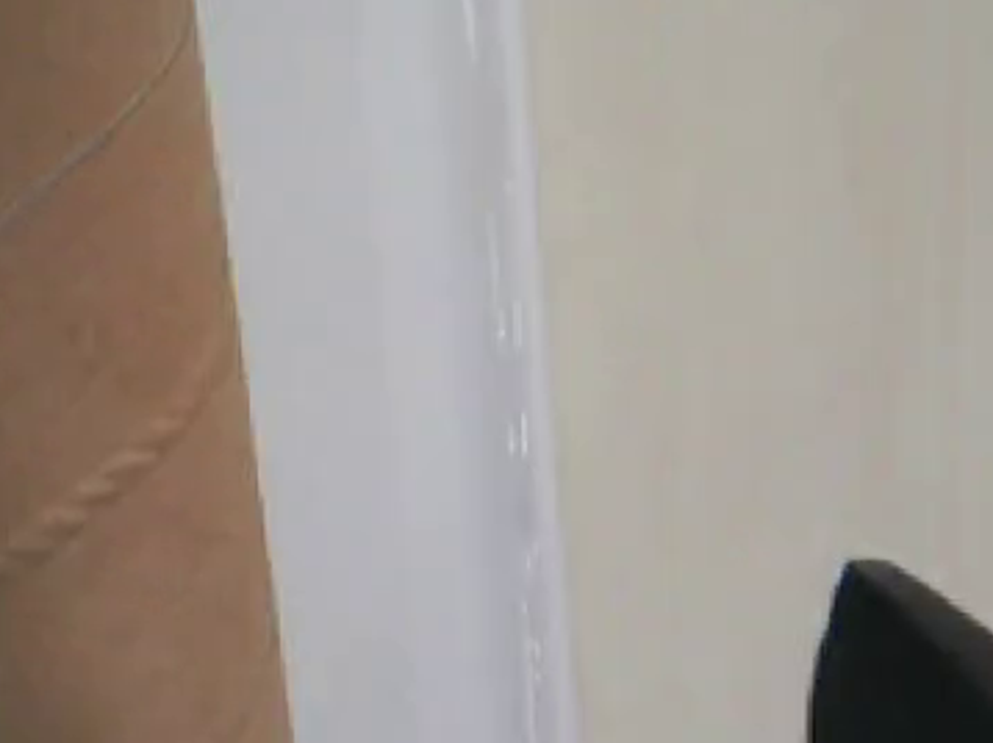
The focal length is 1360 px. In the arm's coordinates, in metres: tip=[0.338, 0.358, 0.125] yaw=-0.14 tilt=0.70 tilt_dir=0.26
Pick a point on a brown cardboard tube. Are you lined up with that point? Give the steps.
Brown cardboard tube: pixel (59, 295)
Where the gripper would land, going straight down: (2, 459)
Offset right in the picture ~ 0.006 m
Offset up in the picture ~ 0.023 m
Picture right, in the arm's axes = (cos(yaw), sin(yaw)) = (cos(-0.14), sin(-0.14)) = (0.990, -0.140)
Picture up, in the arm's axes = (-sin(yaw), cos(yaw)) = (0.140, 0.990)
Move = offset right * picture right + offset up * picture up = 0.006 * (0.990, -0.140) + 0.023 * (0.140, 0.990) = (0.009, 0.022) m
Target = tip + move = (0.338, 0.358) + (0.009, 0.022) = (0.347, 0.380) m
Length of the move = sqrt(0.009**2 + 0.022**2) = 0.024 m
Lined up (within 0.02 m)? 0.024 >= 0.02, so no
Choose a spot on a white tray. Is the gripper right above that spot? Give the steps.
White tray: pixel (392, 237)
Where the gripper would land, going straight down: (2, 459)
Offset right in the picture ~ 0.100 m
Offset up in the picture ~ 0.027 m
Picture right, in the arm's axes = (cos(yaw), sin(yaw)) = (cos(-0.14), sin(-0.14)) = (0.990, -0.140)
Picture up, in the arm's axes = (-sin(yaw), cos(yaw)) = (0.140, 0.990)
Move = offset right * picture right + offset up * picture up = 0.100 * (0.990, -0.140) + 0.027 * (0.140, 0.990) = (0.103, 0.013) m
Target = tip + move = (0.338, 0.358) + (0.103, 0.013) = (0.441, 0.371) m
Length of the move = sqrt(0.103**2 + 0.013**2) = 0.104 m
Lined up (within 0.02 m)? 0.104 >= 0.02, so no
